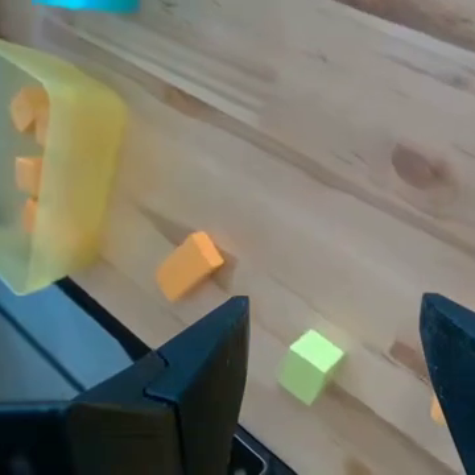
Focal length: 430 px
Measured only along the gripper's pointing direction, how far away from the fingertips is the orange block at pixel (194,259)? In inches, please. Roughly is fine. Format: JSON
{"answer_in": 8}

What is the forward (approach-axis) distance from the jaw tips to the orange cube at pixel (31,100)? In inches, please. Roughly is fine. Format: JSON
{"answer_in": 11}

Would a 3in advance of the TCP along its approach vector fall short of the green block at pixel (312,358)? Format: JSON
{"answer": true}

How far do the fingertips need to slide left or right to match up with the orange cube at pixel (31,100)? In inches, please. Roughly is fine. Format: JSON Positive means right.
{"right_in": -9}

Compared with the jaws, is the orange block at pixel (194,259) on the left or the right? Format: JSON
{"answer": "left"}

